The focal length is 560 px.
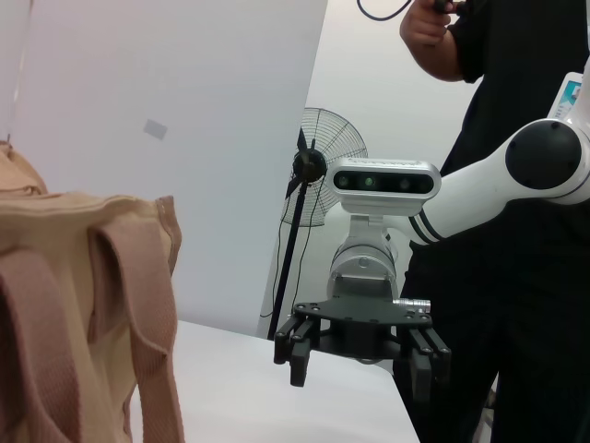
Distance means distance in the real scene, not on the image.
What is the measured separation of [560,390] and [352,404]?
399mm

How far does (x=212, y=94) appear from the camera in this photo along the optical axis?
2.635 ft

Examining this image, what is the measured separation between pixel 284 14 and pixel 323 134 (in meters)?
1.74

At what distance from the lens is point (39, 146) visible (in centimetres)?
80.0

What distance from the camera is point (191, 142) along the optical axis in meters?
0.81

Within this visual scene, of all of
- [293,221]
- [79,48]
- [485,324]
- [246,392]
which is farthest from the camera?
[293,221]

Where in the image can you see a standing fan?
[318, 166]

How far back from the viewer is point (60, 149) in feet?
2.63

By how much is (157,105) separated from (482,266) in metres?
0.58

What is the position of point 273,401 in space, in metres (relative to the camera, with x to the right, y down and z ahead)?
(-0.018, 0.201, 0.636)

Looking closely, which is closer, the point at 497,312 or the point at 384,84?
the point at 497,312

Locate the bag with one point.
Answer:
(75, 305)

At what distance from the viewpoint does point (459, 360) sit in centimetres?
97.0

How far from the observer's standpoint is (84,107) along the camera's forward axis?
796mm

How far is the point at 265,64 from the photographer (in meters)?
0.80

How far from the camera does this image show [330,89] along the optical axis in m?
2.47

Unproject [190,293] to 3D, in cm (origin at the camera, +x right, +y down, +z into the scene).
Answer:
(-14.6, 10.2, 83.2)

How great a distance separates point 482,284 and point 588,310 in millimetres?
159
